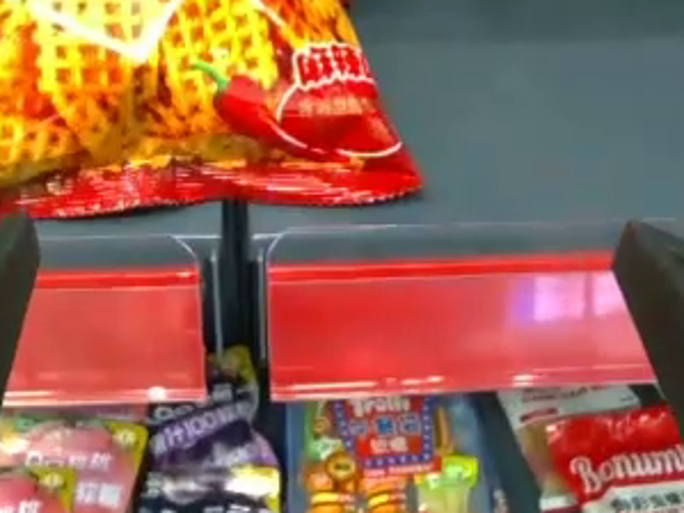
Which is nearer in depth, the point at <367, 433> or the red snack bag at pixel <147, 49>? The red snack bag at pixel <147, 49>
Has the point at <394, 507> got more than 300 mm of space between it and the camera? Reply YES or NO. YES
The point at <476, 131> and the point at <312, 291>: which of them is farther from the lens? The point at <476, 131>
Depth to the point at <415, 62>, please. Approximately 272 mm
